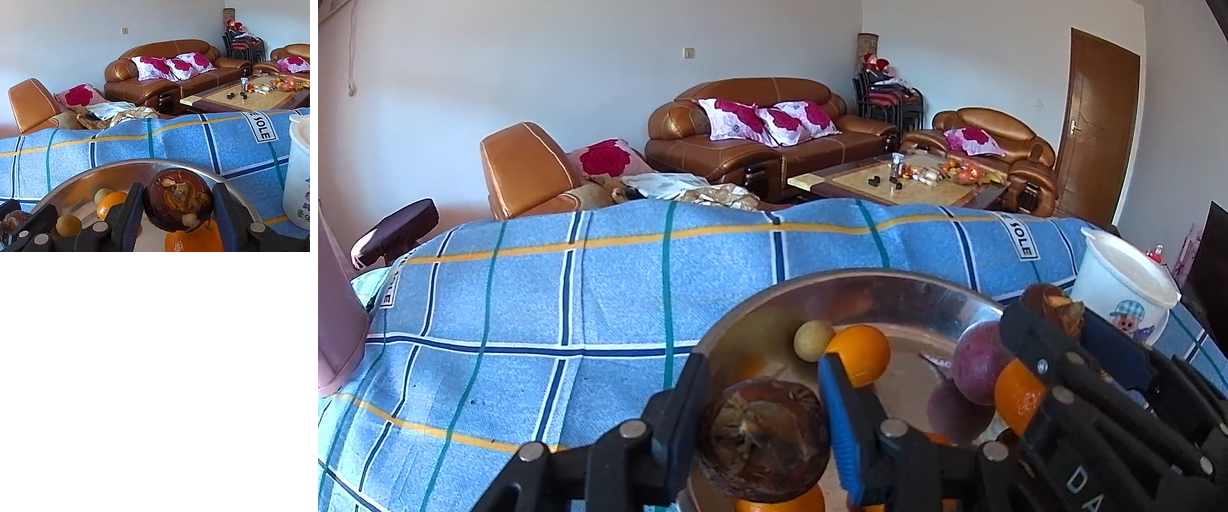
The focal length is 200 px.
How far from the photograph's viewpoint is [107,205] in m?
0.196

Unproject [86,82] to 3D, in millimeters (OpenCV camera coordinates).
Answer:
(-890, -564, 2486)

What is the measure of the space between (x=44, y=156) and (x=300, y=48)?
3807mm

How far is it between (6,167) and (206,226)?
332 millimetres

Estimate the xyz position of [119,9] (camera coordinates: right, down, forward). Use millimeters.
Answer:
(-537, -1615, 2471)

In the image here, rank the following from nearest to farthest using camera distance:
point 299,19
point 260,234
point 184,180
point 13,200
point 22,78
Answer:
point 260,234 < point 184,180 < point 13,200 < point 22,78 < point 299,19

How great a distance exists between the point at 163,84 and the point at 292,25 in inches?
115.20

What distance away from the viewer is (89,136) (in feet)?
0.912

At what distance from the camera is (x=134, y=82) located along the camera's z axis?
225.5 cm

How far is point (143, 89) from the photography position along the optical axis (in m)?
2.043

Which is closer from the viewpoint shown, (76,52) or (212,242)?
(212,242)

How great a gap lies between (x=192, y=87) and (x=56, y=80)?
5.413 ft

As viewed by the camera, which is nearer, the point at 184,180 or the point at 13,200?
the point at 184,180

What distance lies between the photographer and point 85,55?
7.828 feet

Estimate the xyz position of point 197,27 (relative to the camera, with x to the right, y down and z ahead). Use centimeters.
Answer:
(73.8, -182.4, 338.7)

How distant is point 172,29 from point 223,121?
3.241 m

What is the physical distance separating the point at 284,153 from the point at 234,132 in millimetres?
76

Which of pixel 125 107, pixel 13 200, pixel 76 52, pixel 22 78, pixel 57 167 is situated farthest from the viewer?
pixel 76 52

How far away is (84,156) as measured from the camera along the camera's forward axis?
0.262 metres

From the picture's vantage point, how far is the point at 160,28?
294.9 cm

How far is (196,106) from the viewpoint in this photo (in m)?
1.454

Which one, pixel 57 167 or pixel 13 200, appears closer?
pixel 13 200

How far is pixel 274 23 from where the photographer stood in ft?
10.098
